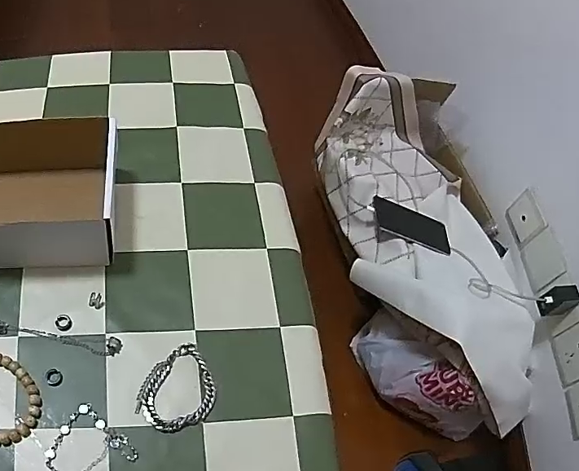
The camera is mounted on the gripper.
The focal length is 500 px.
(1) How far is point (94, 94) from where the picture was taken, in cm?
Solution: 54.7
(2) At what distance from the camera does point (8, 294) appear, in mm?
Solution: 390
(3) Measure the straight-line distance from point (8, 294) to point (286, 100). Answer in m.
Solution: 1.042
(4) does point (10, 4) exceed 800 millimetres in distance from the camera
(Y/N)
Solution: Y
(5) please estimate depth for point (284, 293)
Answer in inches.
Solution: 18.2
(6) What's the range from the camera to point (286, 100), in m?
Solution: 1.316
